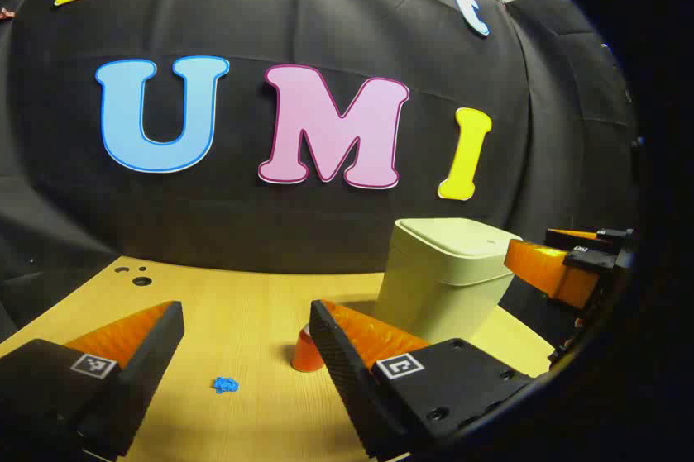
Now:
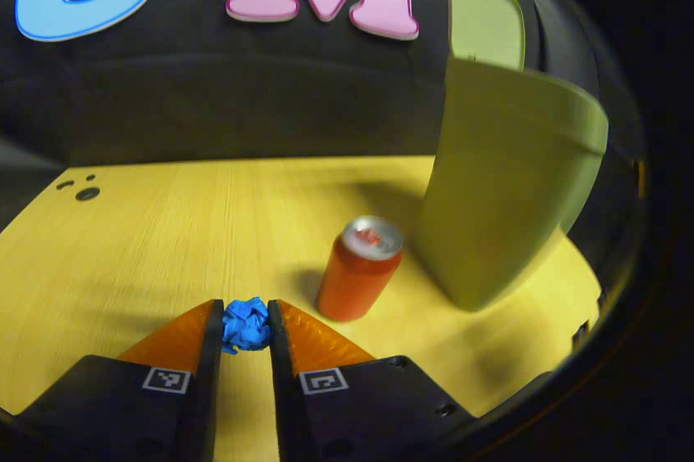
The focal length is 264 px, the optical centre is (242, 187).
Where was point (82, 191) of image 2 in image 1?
[137, 278]
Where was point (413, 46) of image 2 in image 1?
[392, 192]
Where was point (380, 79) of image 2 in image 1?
[362, 219]
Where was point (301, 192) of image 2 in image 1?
[298, 298]
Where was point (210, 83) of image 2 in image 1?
[242, 220]
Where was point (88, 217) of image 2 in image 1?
[144, 297]
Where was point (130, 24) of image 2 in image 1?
[191, 170]
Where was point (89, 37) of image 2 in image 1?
[161, 175]
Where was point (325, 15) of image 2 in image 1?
[326, 178]
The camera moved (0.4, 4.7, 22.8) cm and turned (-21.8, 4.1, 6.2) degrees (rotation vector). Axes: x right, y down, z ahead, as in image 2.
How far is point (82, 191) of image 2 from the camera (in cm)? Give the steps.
Same point in image 1: (137, 278)
Lens distortion: too large to triangulate
Depth ≈ 46.2 cm
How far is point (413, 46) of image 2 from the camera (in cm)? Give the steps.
Same point in image 1: (392, 192)
Lens distortion: too large to triangulate
Depth ≈ 34.4 cm
